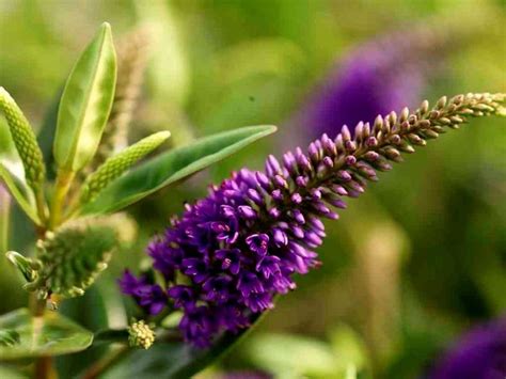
Prompt: From the image, estimate how long the green foliage located at <172, 169> really is.
Response: Estimated 4.2 centimetres.

Prompt: For this image, determine the depth of the green foliage located at <172, 169>.
Response: Depth: 28.1 centimetres.

Prompt: From the camera, how far is the flower located at <374, 80>?
Response: The camera is 42.4 centimetres from the flower located at <374, 80>.

Prompt: How long would a straight line from the flower located at <374, 80> to the green foliage located at <172, 169> be?
Response: The distance is about 15.5 centimetres.

